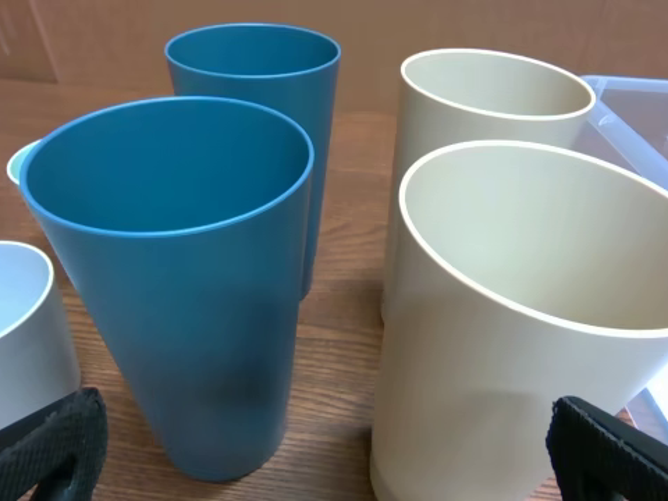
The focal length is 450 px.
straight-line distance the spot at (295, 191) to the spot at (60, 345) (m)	0.165
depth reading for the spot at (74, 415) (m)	0.083
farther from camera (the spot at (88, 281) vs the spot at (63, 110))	spot at (63, 110)
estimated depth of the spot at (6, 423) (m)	0.212
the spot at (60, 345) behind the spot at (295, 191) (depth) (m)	0.089
